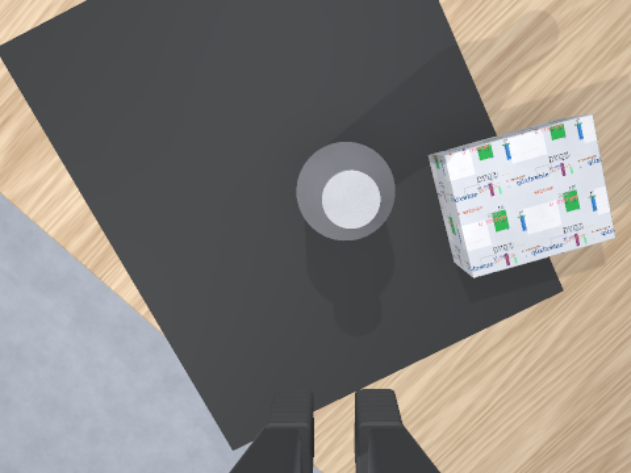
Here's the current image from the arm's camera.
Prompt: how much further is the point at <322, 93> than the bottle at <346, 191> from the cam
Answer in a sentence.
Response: The point at <322, 93> sits 17 cm further back.

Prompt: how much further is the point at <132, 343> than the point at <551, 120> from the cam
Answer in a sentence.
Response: The point at <132, 343> sits 102 cm further back.

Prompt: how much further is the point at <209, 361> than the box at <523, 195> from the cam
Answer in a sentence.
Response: The point at <209, 361> sits 9 cm further back.

